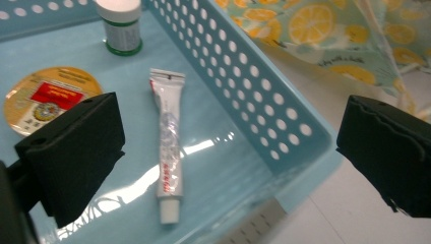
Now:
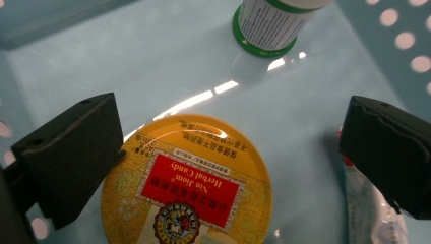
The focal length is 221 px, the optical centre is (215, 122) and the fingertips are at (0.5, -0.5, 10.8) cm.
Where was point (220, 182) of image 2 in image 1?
[74, 93]
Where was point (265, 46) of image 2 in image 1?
[118, 48]
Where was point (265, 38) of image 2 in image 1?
[115, 43]
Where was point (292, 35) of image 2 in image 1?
[128, 41]
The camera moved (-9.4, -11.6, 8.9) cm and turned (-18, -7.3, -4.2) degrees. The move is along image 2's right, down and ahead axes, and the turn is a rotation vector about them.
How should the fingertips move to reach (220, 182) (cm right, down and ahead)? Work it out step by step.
Match in image 1: (74, 93)
Lens distortion: small
Corrected for the turn = (74, 93) rotated by (18, 7.3, 4.2) degrees = (104, 12)
Disparity in y = 12 - 182 = -170 px
Pixels from centre = 12 - 122 = -110 px
Depth = (focal length * move down - pixels from centre * move ahead) / disparity = (221 * (-11.6) - (-110) * 8.9) / (-170) = (-2563.6 - (-979)) / (-170) = -1584.6 / (-170) = 9.3 cm
Right of the camera = (x - centre x) * depth / focal length = (220 - 215) * 9.3 / 221 = 0.2 cm
Down from the camera = (y - centre y) * depth / focal length = (182 - 122) * 9.3 / 221 = 2.5 cm
Offset = (right, down, depth) - fingertips = (0.2, 2.5, 9.3) - (0.5, -0.5, 10.8) = (-0.3, 3.0, -1.5) cm
Between the fingers? no
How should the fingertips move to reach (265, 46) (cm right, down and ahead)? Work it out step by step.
Match in image 1: (118, 48)
Lens distortion: small
Corrected for the turn = (118, 48) rotated by (18, 7.3, 4.2) degrees = (145, -42)
Disparity in x = 145 - 265 = -120 px
Pixels from centre = 145 - 215 = -70 px
Depth = (focal length * move right - pixels from centre * move ahead) / disparity = (221 * (-9.4) - (-70) * 8.9) / (-120) = (-2077.4 - (-623)) / (-120) = -1454.4 / (-120) = 12.1 cm
Right of the camera = (x - centre x) * depth / focal length = (265 - 215) * 12.1 / 221 = 2.7 cm
Down from the camera = (y - centre y) * depth / focal length = (46 - 122) * 12.1 / 221 = -4.2 cm
Offset = (right, down, depth) - fingertips = (2.7, -4.2, 12.1) - (0.5, -0.5, 10.8) = (2.2, -3.7, 1.3) cm
Between the fingers? no
